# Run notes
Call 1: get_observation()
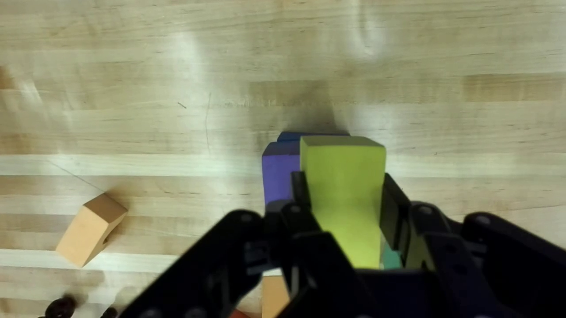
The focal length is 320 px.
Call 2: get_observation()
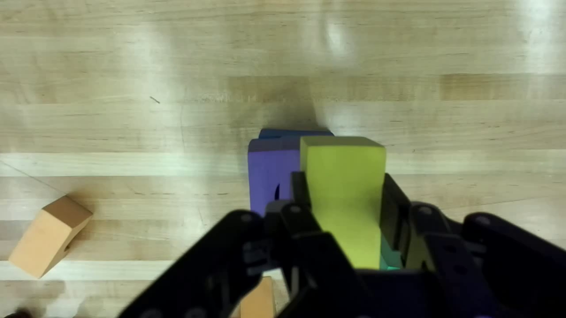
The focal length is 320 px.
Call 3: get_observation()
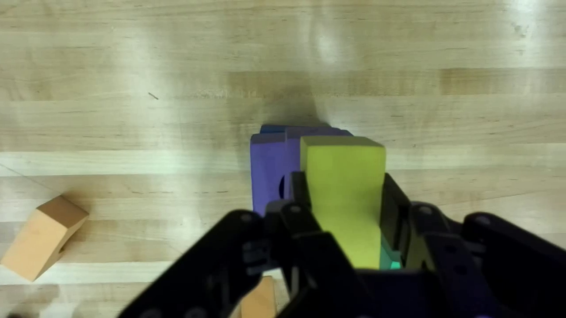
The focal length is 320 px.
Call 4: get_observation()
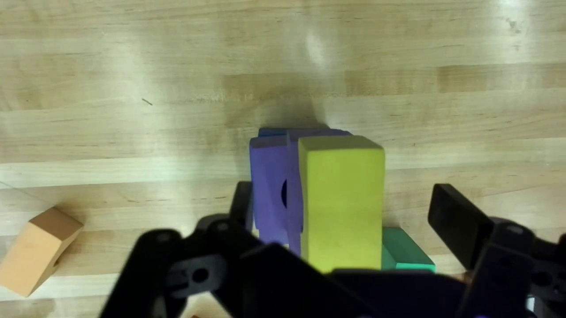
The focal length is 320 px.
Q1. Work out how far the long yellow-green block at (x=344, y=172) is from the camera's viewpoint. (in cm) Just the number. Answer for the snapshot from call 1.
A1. 15.4

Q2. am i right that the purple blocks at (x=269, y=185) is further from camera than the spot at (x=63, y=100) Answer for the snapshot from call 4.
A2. no

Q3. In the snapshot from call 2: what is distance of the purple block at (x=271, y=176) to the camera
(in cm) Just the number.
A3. 23.2

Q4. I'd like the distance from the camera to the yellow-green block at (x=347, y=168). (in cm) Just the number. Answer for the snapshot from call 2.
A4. 15.3

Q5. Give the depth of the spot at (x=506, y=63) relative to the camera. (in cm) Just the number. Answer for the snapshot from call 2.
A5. 32.0

